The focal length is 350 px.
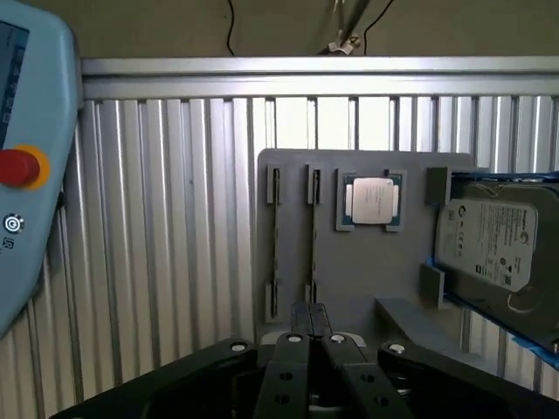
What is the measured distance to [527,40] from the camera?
3.772 feet

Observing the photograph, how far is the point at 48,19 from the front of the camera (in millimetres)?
266

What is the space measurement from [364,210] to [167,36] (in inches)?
42.22

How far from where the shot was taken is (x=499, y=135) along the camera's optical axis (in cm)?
33.6

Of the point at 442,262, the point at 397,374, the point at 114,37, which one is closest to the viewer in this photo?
the point at 397,374

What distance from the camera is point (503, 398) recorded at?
7.7 cm

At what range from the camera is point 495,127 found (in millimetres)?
337

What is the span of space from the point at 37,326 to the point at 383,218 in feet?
1.153

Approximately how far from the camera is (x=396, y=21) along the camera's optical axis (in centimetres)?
112.8

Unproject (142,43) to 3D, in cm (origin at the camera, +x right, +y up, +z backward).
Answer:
(-44.2, 55.4, -110.7)

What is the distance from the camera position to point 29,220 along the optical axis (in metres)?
0.285

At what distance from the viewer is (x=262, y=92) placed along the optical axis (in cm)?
32.4

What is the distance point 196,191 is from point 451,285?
248mm

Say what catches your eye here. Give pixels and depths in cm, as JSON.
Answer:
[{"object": "grey holder", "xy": [367, 279], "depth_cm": 33.5}, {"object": "CPU chip", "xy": [371, 201], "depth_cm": 31.4}, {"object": "silver hard drive", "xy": [489, 245], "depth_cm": 25.1}, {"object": "red button", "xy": [22, 167], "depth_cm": 26.2}]

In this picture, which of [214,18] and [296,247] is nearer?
[296,247]

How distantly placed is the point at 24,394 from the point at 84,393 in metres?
0.058

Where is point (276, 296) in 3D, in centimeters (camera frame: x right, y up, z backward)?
(-0.2, -7.5, -31.1)

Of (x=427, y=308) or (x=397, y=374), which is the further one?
(x=427, y=308)
